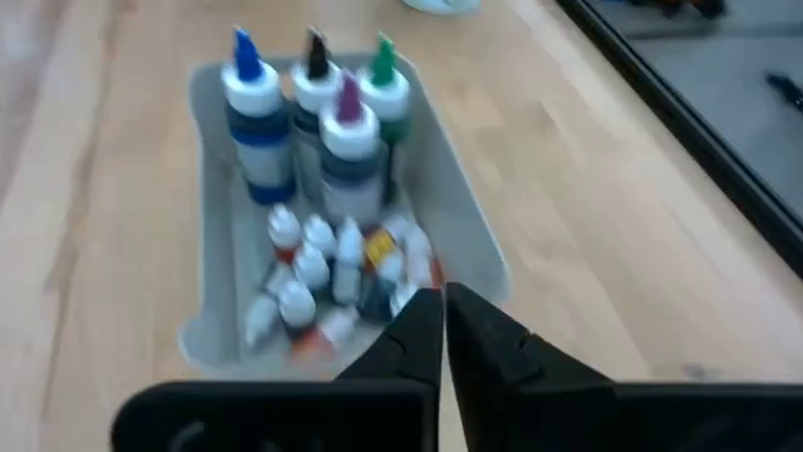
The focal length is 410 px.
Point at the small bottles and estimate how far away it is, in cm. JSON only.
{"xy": [321, 276], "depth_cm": 22.6}
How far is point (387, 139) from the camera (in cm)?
22.8
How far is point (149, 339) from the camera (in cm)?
22.6
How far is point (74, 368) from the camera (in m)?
0.214
